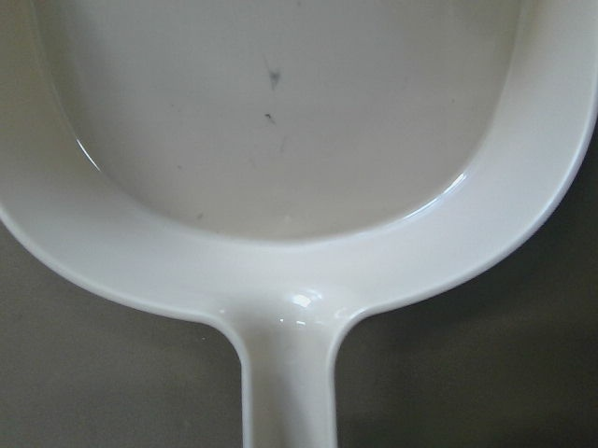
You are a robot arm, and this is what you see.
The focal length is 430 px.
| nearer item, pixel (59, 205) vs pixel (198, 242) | Pixel (59, 205). |
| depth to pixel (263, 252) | 19.0 centimetres. |
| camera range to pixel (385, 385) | 20.6 centimetres. |
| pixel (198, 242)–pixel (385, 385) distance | 11.0 centimetres. |
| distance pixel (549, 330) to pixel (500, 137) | 9.5 centimetres. |
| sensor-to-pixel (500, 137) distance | 18.8 centimetres. |
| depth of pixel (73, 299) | 19.6 centimetres. |
